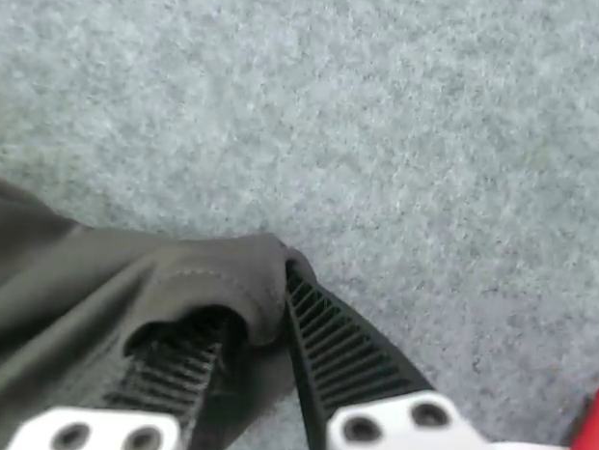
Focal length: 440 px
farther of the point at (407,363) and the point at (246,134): point at (246,134)
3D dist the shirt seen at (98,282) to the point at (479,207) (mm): 113
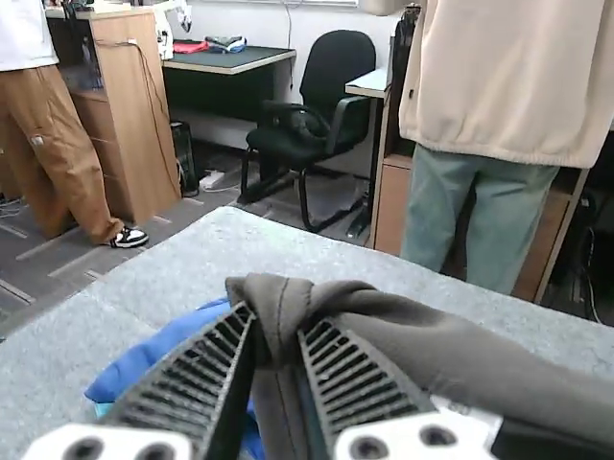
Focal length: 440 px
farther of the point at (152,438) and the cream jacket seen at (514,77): cream jacket seen at (514,77)
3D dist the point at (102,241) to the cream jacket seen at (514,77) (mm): 1733
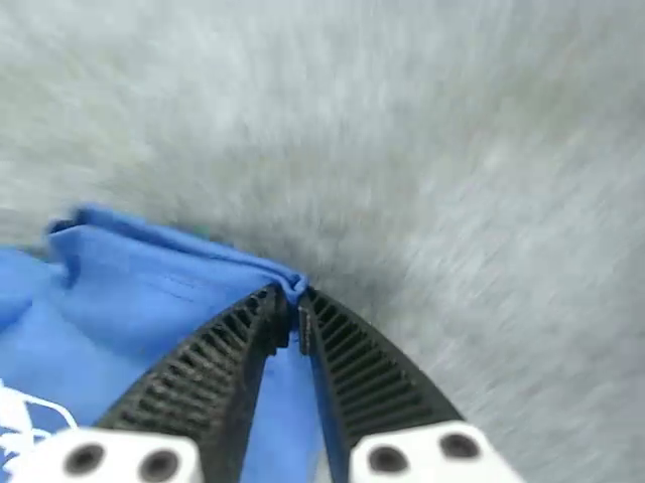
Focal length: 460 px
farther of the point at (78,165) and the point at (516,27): point at (78,165)
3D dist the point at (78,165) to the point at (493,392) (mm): 218
